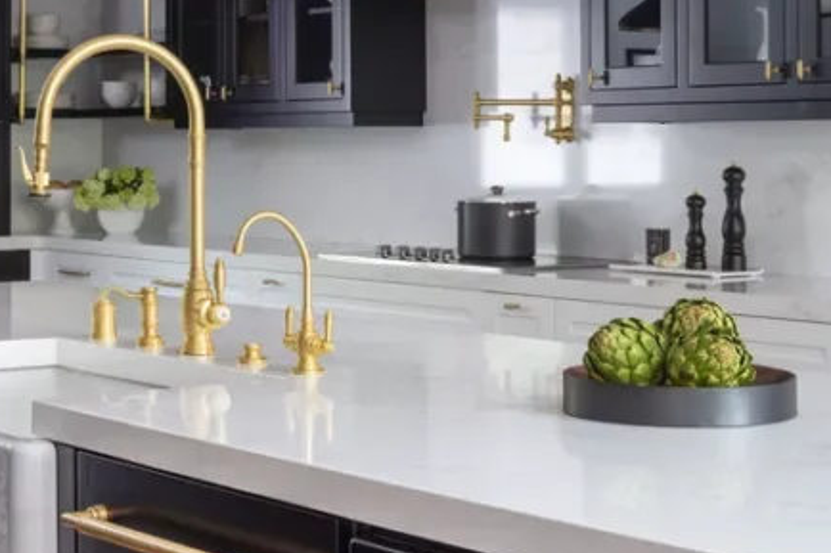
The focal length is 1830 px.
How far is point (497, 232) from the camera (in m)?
5.648
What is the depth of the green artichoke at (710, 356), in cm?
231.6
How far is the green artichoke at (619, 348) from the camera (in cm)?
233.6
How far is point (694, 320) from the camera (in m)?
2.334
